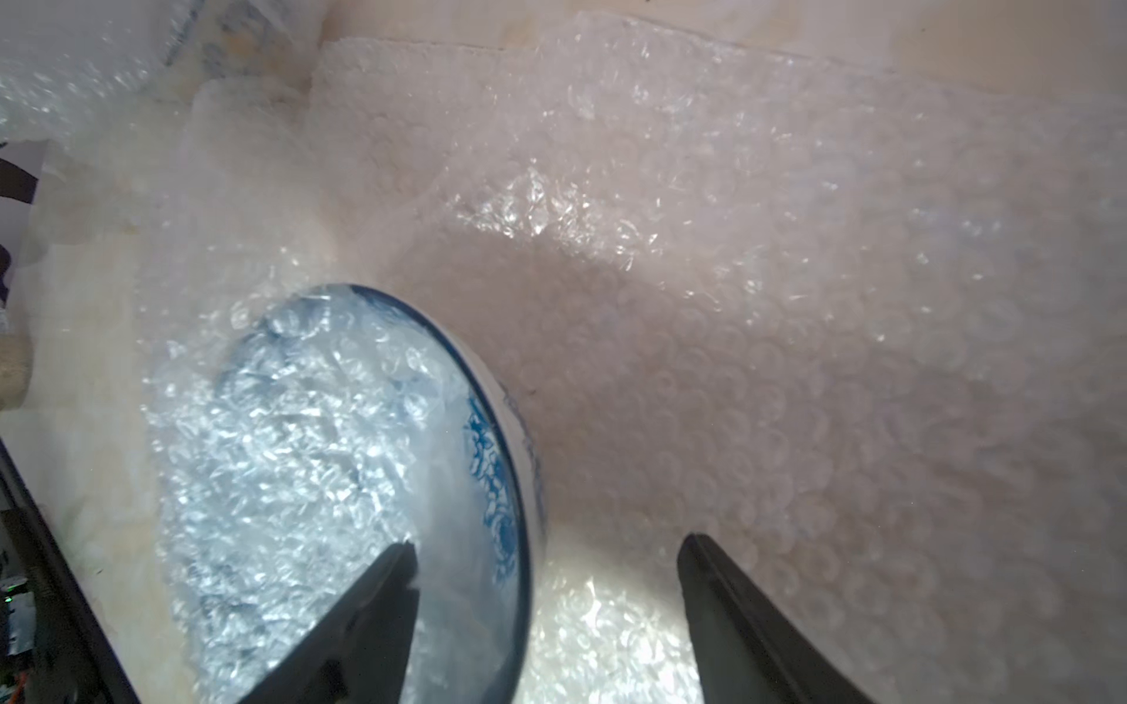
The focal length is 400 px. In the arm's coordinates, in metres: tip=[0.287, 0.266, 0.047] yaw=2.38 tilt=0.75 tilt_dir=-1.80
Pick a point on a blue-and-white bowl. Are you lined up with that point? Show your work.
Blue-and-white bowl: pixel (488, 462)
Spot straight below the gripper: (554, 567)
Offset right in the image ~ -0.008 m
Offset up in the image ~ 0.024 m
Image right, in the arm's axes = (cos(yaw), sin(yaw)) = (cos(2.38), sin(2.38)) = (-0.724, 0.690)
Image up, in the arm's axes = (-sin(yaw), cos(yaw)) = (-0.690, -0.724)
Move = offset right * image right + offset up * image up = -0.008 * (-0.724, 0.690) + 0.024 * (-0.690, -0.724) = (-0.011, -0.023) m
Target = tip + move = (0.287, 0.266) + (-0.011, -0.023) = (0.276, 0.243) m
Length of the move = sqrt((-0.011)**2 + (-0.023)**2) = 0.025 m
Lined up (within 0.02 m)? 0.025 >= 0.02, so no
